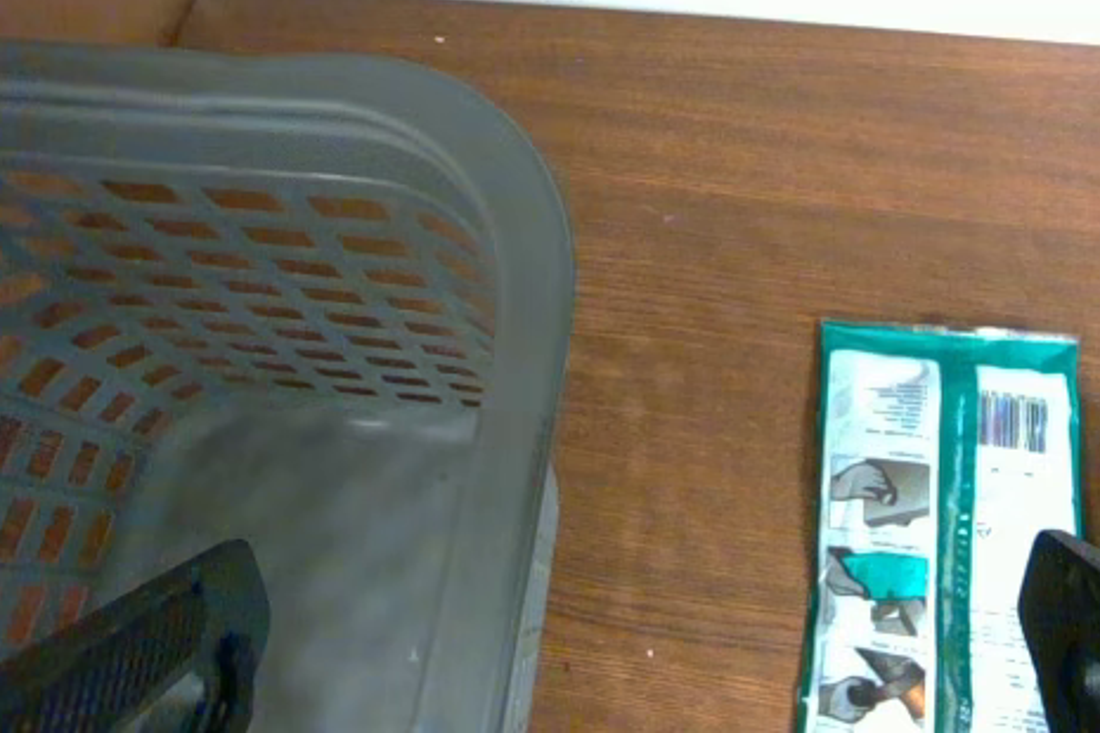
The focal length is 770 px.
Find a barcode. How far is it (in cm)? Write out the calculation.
Location: (1011, 414)
Edges: (980, 418), (1043, 425)
Size in pixels = sqrt((1043 - 980)^2 + (425 - 418)^2) = 63 px
True size ≈ 3.4 cm
Depth = focal length * true size / size in pixels = 770 * 3.4 / 63 = 41.6 cm
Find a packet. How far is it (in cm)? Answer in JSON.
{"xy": [947, 403], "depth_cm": 42.4}
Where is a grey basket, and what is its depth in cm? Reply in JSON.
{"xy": [233, 249], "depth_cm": 27.2}
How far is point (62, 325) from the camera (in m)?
0.339
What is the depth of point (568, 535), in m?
0.429
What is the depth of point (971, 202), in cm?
49.3
